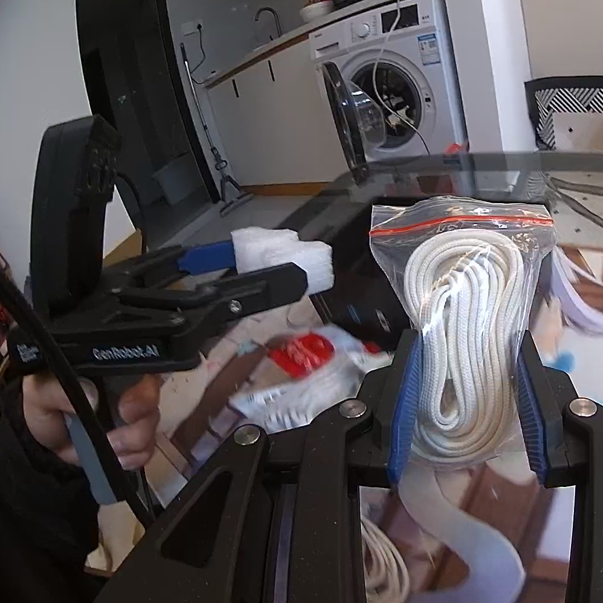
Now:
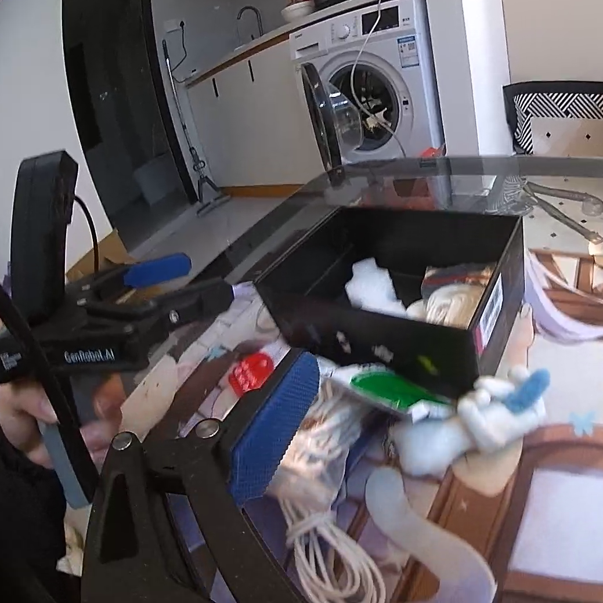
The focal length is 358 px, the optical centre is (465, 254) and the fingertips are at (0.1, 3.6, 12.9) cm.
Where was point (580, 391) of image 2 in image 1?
out of view
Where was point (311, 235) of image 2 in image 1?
[342, 231]
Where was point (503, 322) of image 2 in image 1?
[534, 314]
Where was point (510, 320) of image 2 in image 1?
[539, 313]
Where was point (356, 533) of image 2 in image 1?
[386, 523]
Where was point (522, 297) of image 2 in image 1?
[550, 290]
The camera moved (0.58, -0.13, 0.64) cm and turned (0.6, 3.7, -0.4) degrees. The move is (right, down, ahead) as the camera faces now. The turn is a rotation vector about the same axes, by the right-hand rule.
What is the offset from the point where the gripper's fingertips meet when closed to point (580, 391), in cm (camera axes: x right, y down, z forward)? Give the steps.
Match in image 1: out of view, so can't triangulate
Estimated depth: about 21.4 cm
Right of the camera: about 7.5 cm
Down from the camera: about 9.0 cm
From the fingertips = (right, down, depth) - fingertips = (7.5, 9.0, 21.4) - (0.1, 3.6, 12.9) = (7.4, 5.4, 8.5) cm
Would the fingertips close on that exact spot? no
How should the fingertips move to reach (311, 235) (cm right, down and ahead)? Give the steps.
Match in image 1: (342, 231)
Lens distortion: small
Corrected for the turn = (342, 231) rotated by (-0.6, -3.7, 0.4) degrees = (316, 233)
Parallax in x = 316 - 311 = 5 px, too small to triangulate
Estimated depth: about 29.0 cm
Right of the camera: about -13.4 cm
Down from the camera: about -1.6 cm
From the fingertips = (right, down, depth) - fingertips = (-13.4, -1.6, 29.0) - (0.1, 3.6, 12.9) = (-13.5, -5.2, 16.1) cm
Would the fingertips close on that exact spot? no
